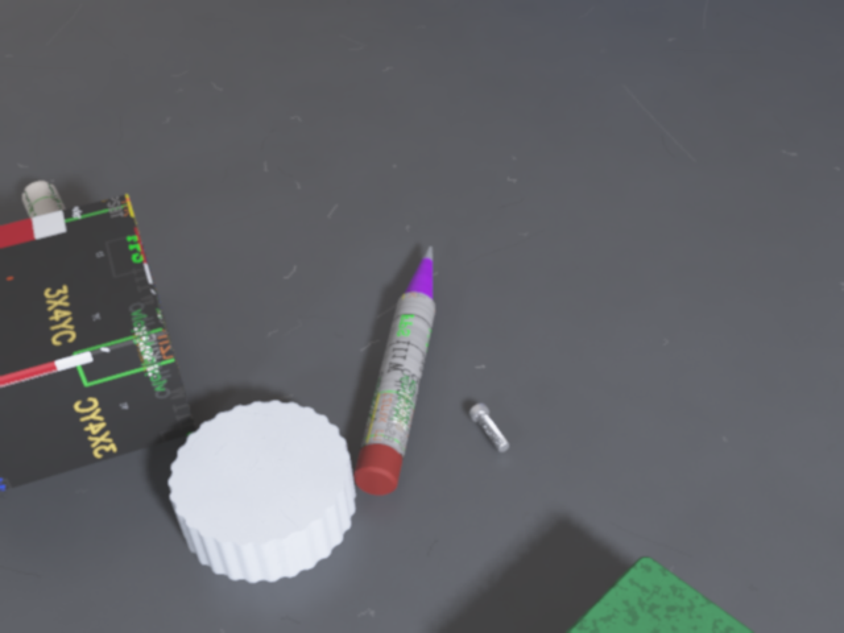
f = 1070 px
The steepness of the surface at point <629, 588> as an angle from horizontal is 0 deg.
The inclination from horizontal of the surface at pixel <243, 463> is 0 deg.
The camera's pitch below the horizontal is 44 deg.
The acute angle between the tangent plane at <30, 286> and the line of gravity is 90 deg.
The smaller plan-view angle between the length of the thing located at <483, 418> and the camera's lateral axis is 64 deg.
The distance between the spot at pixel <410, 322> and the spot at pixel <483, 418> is 0.045 m.
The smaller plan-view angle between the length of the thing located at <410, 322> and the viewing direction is 12 deg.
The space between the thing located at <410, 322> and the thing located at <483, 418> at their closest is 0.019 m.
